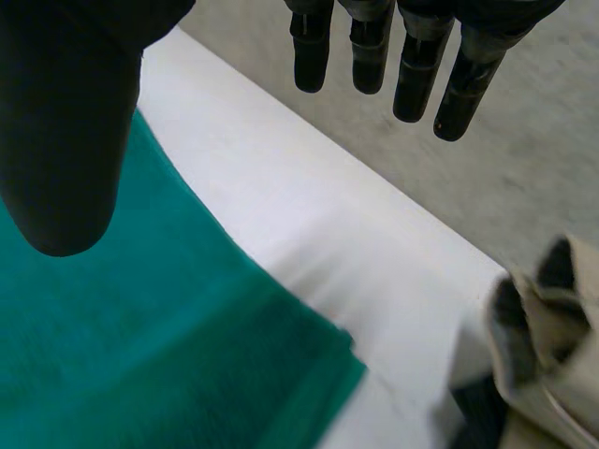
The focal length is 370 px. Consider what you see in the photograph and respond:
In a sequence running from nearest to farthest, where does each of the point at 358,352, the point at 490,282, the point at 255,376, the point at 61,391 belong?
the point at 61,391 → the point at 255,376 → the point at 358,352 → the point at 490,282

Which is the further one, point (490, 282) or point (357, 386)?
point (490, 282)

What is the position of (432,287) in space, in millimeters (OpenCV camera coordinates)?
(152, 74, 410)

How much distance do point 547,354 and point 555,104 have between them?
1.359 ft

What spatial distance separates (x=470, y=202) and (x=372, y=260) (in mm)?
267

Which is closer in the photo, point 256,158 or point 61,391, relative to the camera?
point 61,391

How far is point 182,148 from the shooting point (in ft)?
1.267

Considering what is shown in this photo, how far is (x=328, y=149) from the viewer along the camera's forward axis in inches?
23.98

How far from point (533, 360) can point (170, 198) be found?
0.279 meters

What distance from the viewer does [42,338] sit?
0.611 feet

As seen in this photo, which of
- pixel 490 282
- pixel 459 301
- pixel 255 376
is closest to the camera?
pixel 255 376

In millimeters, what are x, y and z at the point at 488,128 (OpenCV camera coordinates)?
(278, -134, 530)

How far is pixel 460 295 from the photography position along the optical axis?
428mm

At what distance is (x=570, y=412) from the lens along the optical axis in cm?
14.7

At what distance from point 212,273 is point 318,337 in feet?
0.298

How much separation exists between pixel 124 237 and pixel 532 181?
530 mm

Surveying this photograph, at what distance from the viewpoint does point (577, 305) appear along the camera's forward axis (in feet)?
0.705

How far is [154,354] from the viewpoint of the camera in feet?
0.676

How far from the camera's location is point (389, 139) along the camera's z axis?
1.994ft

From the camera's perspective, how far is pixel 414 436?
0.802 feet

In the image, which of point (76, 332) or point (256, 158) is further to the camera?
point (256, 158)

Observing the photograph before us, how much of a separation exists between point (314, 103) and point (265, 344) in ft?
1.668

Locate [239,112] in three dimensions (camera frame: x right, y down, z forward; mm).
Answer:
(-83, -159, 538)
